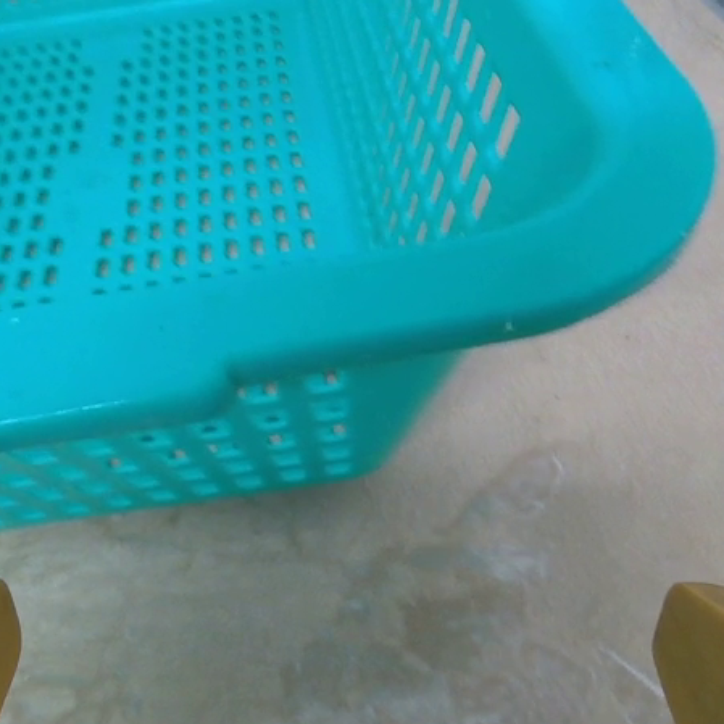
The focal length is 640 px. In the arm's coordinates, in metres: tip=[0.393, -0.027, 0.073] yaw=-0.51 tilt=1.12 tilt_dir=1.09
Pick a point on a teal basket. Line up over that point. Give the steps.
Teal basket: pixel (157, 253)
Spot straight below the gripper: (350, 695)
Offset right in the picture: about -0.067 m
Offset up in the picture: about 0.141 m
Picture right, in the arm's axes = (cos(yaw), sin(yaw)) = (cos(-0.51), sin(-0.51)) = (0.873, -0.488)
Picture up, in the arm's axes = (-sin(yaw), cos(yaw)) = (0.488, 0.873)
Move = offset right * picture right + offset up * picture up = -0.067 * (0.873, -0.488) + 0.141 * (0.488, 0.873) = (0.010, 0.156) m
Target = tip + move = (0.393, -0.027) + (0.010, 0.156) = (0.403, 0.129) m
Length of the move = sqrt(0.010^2 + 0.156^2) = 0.156 m
Lined up before the move (within 0.02 m)? 0.156 >= 0.02, so no
